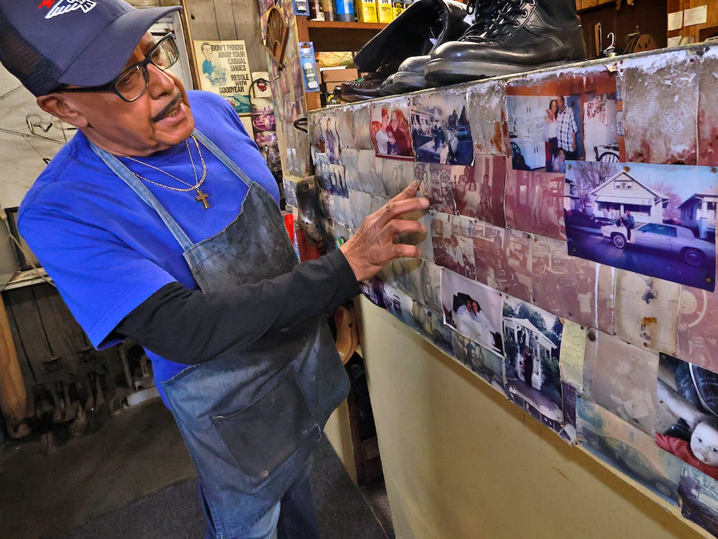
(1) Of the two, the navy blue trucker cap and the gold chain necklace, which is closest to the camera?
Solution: the navy blue trucker cap
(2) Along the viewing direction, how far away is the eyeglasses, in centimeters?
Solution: 70 cm
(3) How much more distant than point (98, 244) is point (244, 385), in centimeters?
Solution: 15 cm
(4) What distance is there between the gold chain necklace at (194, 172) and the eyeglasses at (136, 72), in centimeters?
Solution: 16 cm
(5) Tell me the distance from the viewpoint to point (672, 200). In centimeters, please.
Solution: 39 cm
